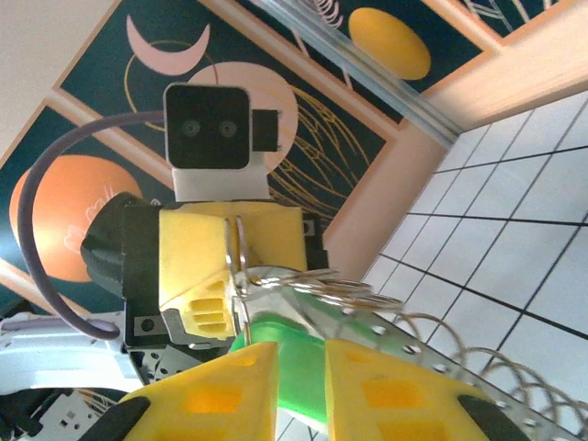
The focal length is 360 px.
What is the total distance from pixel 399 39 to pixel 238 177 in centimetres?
59.2

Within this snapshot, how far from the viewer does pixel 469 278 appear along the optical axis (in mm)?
441

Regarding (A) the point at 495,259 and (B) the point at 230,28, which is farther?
(B) the point at 230,28

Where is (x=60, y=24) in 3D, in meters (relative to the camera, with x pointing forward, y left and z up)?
(0.709, 0.461, 0.394)

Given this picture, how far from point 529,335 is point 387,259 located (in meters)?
0.373

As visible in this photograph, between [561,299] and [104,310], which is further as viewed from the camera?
[104,310]

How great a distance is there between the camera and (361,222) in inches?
31.11

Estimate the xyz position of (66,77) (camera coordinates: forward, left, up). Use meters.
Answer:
(0.715, 0.452, 0.292)

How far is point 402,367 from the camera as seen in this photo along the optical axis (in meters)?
0.073

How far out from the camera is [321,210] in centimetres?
78.5

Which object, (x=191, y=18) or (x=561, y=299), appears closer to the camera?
(x=561, y=299)

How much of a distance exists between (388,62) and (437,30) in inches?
6.68

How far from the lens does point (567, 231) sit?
353mm

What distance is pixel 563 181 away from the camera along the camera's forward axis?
1.305 ft

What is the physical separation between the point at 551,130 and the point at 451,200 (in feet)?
0.569

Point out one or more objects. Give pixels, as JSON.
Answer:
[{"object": "wire coil", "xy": [479, 380]}, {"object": "green key", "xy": [276, 335]}, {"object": "keyring", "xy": [308, 286]}]

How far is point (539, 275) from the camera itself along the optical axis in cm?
35.1

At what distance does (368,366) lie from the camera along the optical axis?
2.91 inches
